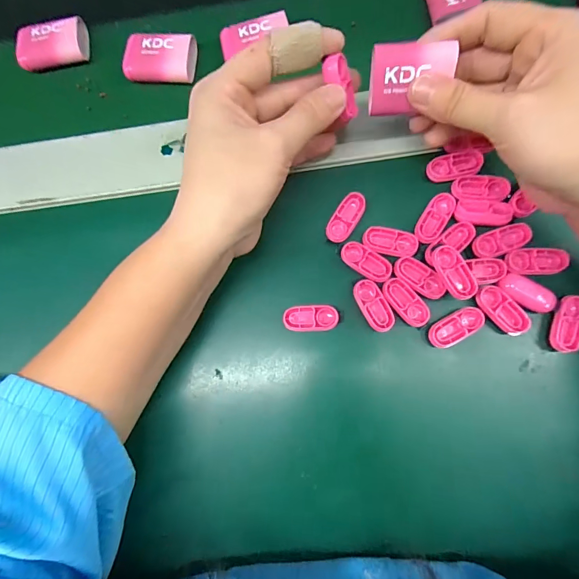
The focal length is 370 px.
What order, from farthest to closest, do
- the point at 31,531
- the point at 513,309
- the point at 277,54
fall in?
the point at 513,309 → the point at 277,54 → the point at 31,531

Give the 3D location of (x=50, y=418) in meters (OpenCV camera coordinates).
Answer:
(-0.111, 0.060, 0.172)

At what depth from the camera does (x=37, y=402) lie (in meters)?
0.17

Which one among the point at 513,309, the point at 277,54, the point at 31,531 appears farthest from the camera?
the point at 513,309

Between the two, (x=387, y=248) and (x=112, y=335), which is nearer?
(x=112, y=335)

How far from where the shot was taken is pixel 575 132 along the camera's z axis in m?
0.16

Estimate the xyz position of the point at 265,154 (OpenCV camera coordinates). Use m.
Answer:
(-0.011, -0.065, 0.176)

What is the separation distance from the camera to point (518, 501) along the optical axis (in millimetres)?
256

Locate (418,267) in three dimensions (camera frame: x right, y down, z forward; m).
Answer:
(0.081, -0.014, 0.231)

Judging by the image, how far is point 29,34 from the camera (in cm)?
27.7

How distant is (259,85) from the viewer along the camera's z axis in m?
0.19

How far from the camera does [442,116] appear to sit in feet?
0.62

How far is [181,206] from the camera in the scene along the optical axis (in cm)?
18.3

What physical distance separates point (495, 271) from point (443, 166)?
2.96 inches

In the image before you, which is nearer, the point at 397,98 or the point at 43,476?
the point at 43,476

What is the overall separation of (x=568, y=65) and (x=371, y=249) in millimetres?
124

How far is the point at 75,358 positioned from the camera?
181 mm

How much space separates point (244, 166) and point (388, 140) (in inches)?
5.33

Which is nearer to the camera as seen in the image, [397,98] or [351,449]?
[397,98]

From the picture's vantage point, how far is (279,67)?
0.19 meters

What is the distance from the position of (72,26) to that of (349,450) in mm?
407

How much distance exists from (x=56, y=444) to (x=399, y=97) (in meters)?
0.24

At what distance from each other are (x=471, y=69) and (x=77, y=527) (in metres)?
0.30
